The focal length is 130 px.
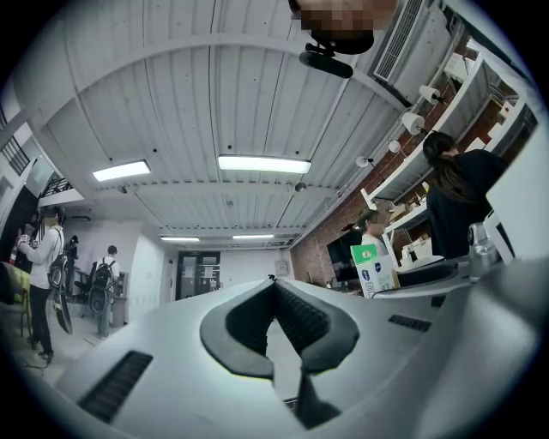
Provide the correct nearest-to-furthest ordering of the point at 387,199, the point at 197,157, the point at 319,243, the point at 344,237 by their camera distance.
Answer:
the point at 387,199
the point at 197,157
the point at 344,237
the point at 319,243

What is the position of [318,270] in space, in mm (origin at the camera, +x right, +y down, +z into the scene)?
(1345, 1551, 3480)

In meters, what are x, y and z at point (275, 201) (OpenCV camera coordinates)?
(0.082, -0.378, 3.121)

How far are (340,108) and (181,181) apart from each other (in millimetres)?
2856

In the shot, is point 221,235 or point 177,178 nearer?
point 177,178

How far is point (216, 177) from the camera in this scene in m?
2.177

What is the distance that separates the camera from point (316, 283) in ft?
11.482

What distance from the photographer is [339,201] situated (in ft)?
8.479

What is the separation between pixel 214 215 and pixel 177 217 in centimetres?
110.9

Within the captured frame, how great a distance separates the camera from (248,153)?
6.097 ft

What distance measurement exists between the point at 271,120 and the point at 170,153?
1.591 m

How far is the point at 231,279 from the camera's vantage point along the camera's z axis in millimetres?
4473

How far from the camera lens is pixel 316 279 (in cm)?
357.5

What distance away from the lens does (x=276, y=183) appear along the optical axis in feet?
8.304

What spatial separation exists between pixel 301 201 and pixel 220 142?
7.427 ft

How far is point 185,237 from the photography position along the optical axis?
3.351 meters

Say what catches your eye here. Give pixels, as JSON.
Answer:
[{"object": "package", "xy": [375, 267]}]

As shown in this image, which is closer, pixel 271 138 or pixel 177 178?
pixel 271 138
